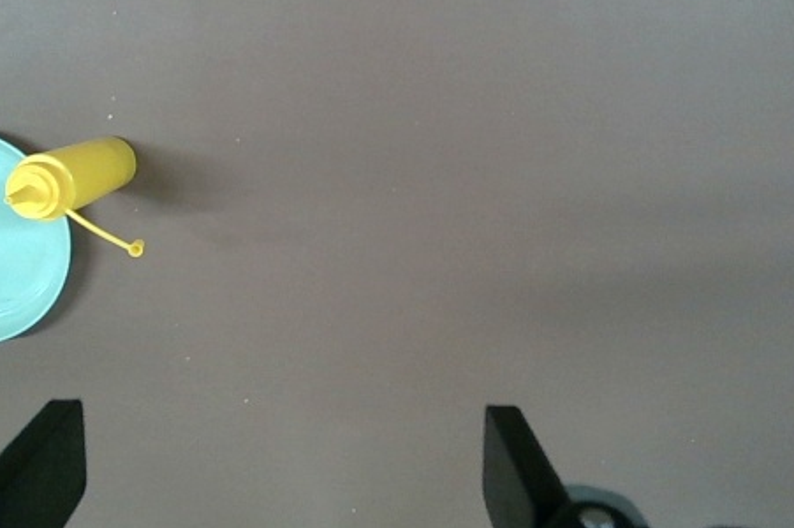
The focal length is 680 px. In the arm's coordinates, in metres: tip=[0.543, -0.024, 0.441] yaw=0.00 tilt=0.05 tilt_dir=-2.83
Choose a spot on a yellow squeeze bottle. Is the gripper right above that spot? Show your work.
Yellow squeeze bottle: at (51, 185)
Going straight down, the gripper lands at: (341, 174)
Gap right in the image ≈ -0.194 m
Gap up in the image ≈ 0.012 m
Image right, in the arm's axes = (cos(yaw), sin(yaw)) = (cos(0.00), sin(0.00)) = (1.000, 0.000)
Image up, in the arm's axes = (-sin(yaw), cos(yaw)) = (0.000, 1.000)
Move = gap right × image right + gap up × image up = -0.194 × (1.000, 0.000) + 0.012 × (0.000, 1.000) = (-0.194, 0.012) m
Goal = tip + move = (0.543, -0.024) + (-0.194, 0.012) = (0.349, -0.012) m
Distance to move = √((-0.194)² + 0.012²) = 0.194 m
Lined up (within 0.02 m)? 0.194 ≥ 0.02, so no
